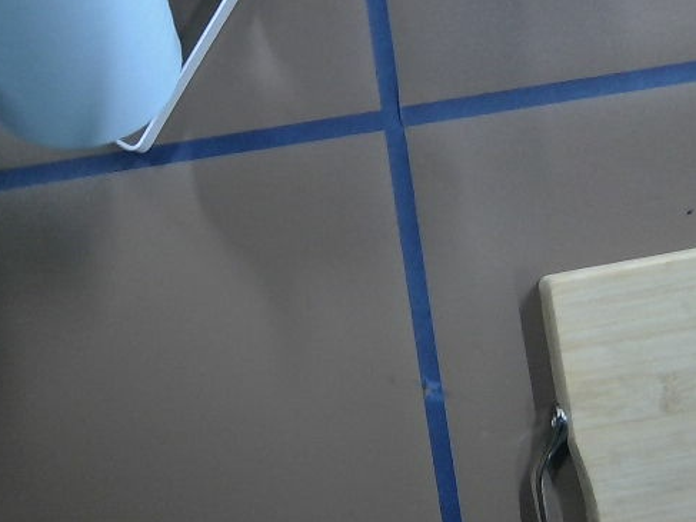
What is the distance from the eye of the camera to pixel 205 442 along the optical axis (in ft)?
1.095

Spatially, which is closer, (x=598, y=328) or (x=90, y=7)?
(x=90, y=7)

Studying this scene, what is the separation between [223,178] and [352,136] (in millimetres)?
67

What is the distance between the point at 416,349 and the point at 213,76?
0.552ft

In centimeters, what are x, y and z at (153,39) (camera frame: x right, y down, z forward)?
(-6.3, -7.2, 21.7)

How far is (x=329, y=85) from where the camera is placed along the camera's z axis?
327 millimetres

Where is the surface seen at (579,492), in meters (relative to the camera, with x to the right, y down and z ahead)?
(0.116, 0.117, 0.334)

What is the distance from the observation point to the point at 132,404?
1.093 feet

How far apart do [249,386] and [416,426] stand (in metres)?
0.086

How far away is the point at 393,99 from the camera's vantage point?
1.074ft

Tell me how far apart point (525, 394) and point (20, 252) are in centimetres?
26.1

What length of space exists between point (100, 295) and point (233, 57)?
0.442 feet

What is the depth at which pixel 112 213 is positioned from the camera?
0.330 metres

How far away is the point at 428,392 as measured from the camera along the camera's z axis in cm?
33.3

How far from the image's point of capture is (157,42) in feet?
0.723

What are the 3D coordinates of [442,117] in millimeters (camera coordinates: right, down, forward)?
(46, -70, 328)

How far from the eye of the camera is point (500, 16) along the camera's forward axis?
325mm

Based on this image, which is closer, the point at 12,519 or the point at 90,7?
the point at 90,7

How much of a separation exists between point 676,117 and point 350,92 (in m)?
0.160

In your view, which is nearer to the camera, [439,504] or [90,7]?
[90,7]

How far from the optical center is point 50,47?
7.71 inches
